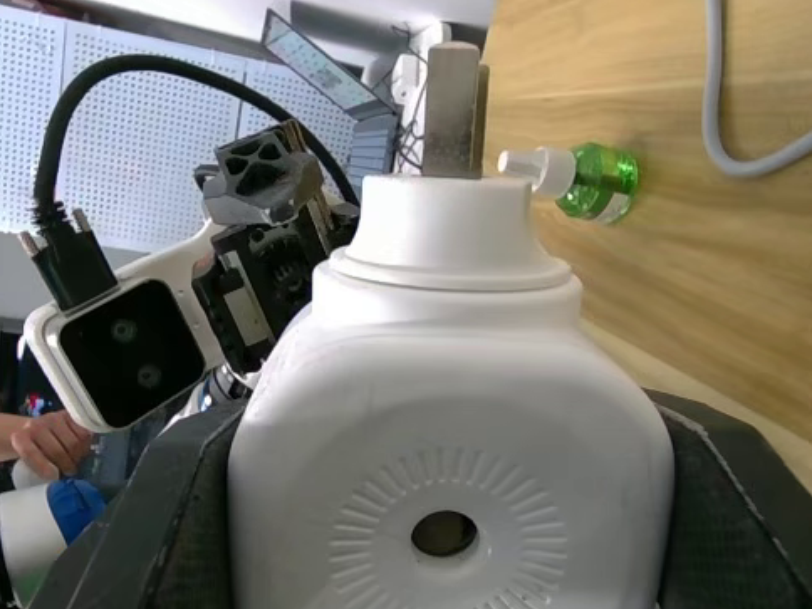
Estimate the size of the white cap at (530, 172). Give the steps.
Physical size ≈ 4.2 cm
Edge pixels: (500, 172), (574, 172)
Size in the image = 574 − 500 = 74 px
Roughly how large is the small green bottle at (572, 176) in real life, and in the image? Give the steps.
Physical size ≈ 7.9 cm
Edge pixels: (500, 157), (632, 193)
Size in the image = √((632 − 500)² + (193 − 157)²) = 137 px
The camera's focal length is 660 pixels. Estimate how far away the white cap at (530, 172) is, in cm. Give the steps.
Depth = focal length × physical size / size in the image = 660 × 4.2 / 74 = 37.5 cm
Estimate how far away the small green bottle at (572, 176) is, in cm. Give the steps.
Depth = focal length × physical size / size in the image = 660 × 7.9 / 137 = 38.1 cm
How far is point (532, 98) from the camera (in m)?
0.516
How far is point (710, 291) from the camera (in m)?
0.314
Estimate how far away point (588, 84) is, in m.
0.441
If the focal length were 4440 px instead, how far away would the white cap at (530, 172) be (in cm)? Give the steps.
Depth = focal length × physical size / size in the image = 4440 × 4.2 / 74 = 252.0 cm
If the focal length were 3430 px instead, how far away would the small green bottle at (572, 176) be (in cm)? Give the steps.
Depth = focal length × physical size / size in the image = 3430 × 7.9 / 137 = 197.8 cm
